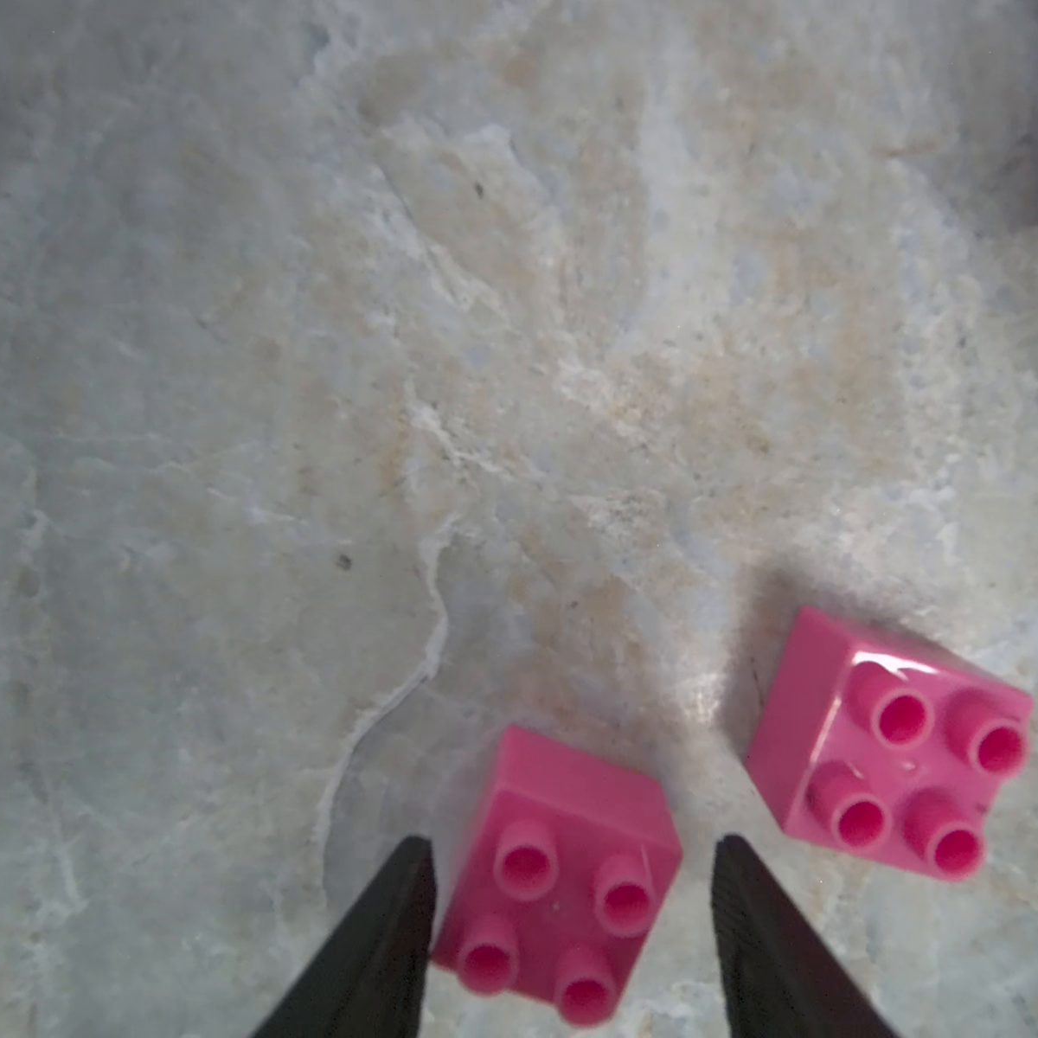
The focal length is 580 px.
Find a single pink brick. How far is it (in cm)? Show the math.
Position in the image: (555, 890)
Edge pixels: (468, 849), (658, 917)
Span in pixels = √((658 - 468)² + (917 - 849)²) = 202 px
Real span ≈ 2.9 cm
Distance from the camera = focal length · real span / span in pixels = 580 · 2.9 / 202 = 8.3 cm
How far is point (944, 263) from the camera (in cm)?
9.8
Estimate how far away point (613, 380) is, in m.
0.099
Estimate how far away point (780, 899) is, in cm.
7.7
